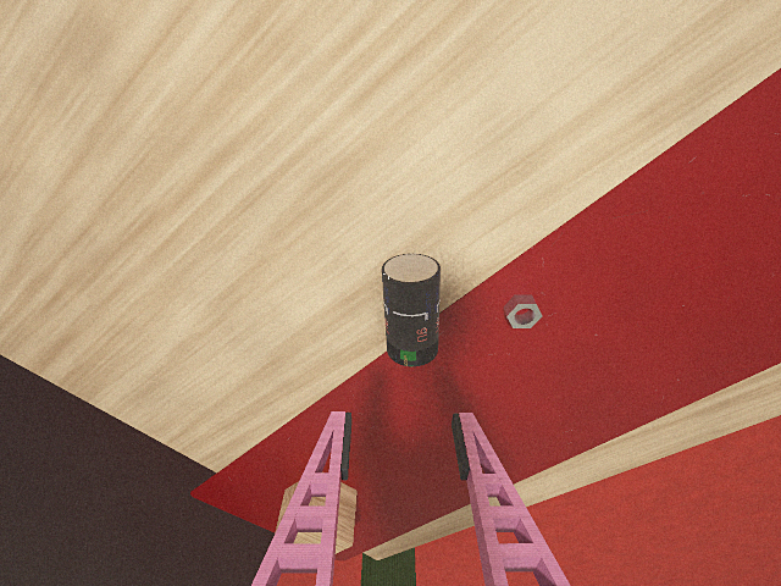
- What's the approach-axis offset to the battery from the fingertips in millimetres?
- 90 millimeters
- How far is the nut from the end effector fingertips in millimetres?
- 153 millimeters
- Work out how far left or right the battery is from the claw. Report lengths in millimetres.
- right: 10 millimeters
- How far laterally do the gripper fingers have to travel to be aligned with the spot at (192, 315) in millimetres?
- left: 133 millimeters
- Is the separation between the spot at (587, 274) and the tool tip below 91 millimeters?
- no
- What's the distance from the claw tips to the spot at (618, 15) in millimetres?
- 190 millimeters
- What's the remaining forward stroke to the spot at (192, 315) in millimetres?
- 128 millimeters
